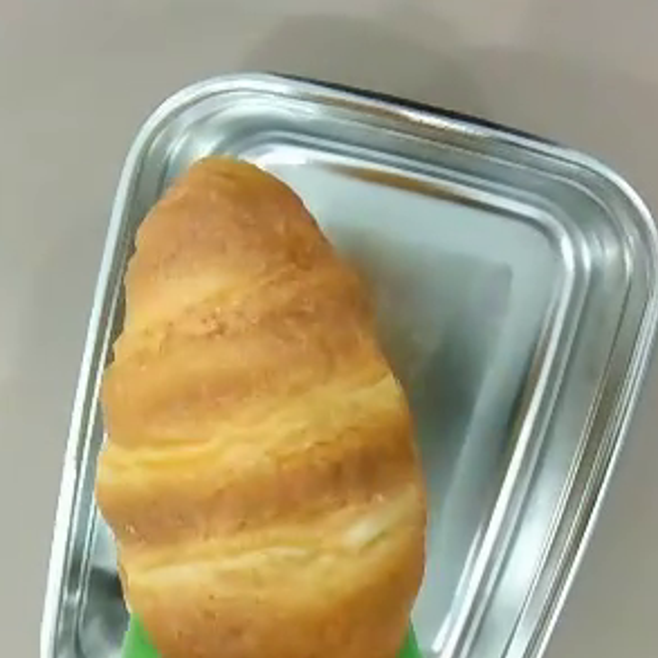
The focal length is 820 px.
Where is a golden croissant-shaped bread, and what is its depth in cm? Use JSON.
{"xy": [261, 481], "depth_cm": 11.1}
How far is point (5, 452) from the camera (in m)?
0.266
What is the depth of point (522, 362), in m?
0.227
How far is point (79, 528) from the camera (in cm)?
21.9
